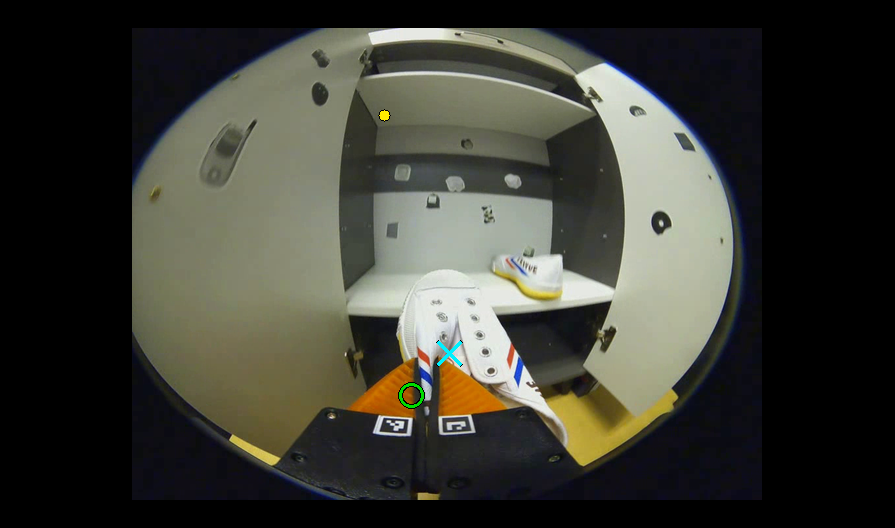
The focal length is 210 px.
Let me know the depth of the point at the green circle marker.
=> The camera is 8.6 cm from the point at the green circle marker.
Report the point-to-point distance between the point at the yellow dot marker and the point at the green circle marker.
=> Roughly 57.5 cm.
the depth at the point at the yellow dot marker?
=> Roughly 36.7 cm from the viewpoint.
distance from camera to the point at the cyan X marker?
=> Its depth is about 14.5 cm.
